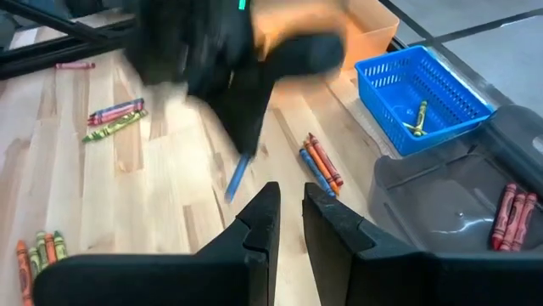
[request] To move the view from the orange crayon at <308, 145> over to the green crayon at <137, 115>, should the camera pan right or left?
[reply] left
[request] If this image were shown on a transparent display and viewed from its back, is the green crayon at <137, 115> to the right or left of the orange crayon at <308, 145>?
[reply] right
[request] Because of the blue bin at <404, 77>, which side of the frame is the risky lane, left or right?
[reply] right
